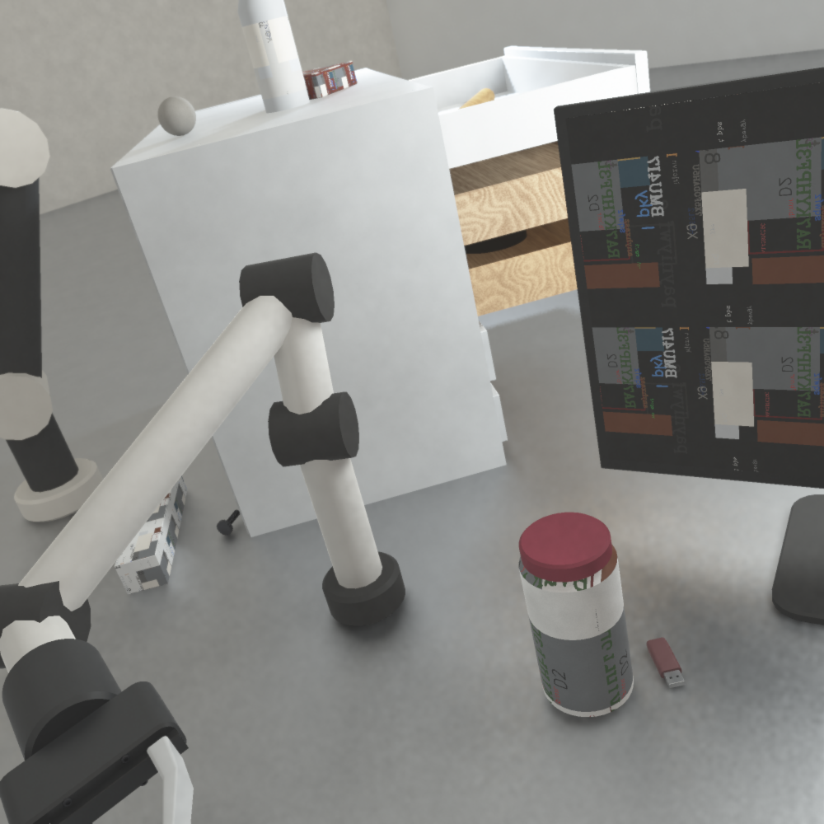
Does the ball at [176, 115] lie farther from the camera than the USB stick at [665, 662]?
Yes
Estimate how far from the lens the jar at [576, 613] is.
56.1 cm
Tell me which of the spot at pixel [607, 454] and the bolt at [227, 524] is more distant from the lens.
The bolt at [227, 524]
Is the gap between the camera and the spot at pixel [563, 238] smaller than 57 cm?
No
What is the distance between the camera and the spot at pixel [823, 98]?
53.5 cm
